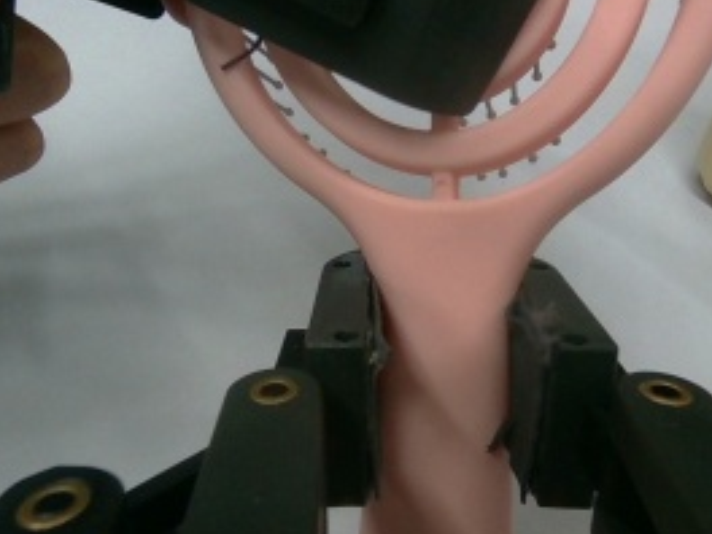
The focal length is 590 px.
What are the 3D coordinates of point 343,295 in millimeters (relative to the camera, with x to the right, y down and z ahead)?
(-2, 4, 90)

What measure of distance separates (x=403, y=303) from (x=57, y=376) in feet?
0.531

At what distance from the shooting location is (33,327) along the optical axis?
217mm

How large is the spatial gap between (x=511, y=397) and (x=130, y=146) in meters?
0.244

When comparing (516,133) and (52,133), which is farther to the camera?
(52,133)

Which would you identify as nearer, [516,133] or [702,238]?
[516,133]

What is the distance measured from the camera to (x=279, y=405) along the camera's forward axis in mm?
70

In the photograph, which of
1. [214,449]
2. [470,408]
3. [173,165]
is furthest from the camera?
[173,165]

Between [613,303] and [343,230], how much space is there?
4.20 inches

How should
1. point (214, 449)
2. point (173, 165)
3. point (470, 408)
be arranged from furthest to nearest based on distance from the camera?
point (173, 165)
point (470, 408)
point (214, 449)

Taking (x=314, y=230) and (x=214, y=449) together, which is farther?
(x=314, y=230)

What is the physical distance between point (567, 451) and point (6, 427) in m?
0.186

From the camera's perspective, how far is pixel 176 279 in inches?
8.99

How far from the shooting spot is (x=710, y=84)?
0.291m

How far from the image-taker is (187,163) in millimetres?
270

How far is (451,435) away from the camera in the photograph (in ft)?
0.289

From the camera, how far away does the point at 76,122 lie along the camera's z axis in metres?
0.294

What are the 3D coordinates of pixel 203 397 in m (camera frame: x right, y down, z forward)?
(-0.050, 0.043, 0.196)

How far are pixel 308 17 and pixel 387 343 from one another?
0.047 m

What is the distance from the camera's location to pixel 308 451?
0.061 m

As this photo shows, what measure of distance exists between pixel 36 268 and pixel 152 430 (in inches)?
3.63

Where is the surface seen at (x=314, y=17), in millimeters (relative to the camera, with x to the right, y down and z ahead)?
(-5, -29, 69)

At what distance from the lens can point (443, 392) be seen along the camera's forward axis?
88 mm
